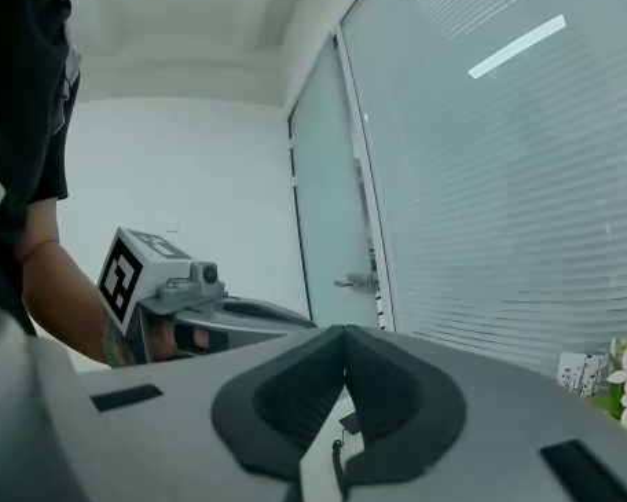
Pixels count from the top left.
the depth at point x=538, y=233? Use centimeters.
That's 28.2 centimeters.
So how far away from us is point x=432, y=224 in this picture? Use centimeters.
53.6 centimeters, roughly.
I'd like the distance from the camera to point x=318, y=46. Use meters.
Close to 0.916 meters.
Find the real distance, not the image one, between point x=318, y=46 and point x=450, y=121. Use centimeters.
roughly 110.1 centimeters
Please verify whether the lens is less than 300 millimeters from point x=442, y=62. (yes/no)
no
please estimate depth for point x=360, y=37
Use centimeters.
63.1 centimeters or so.
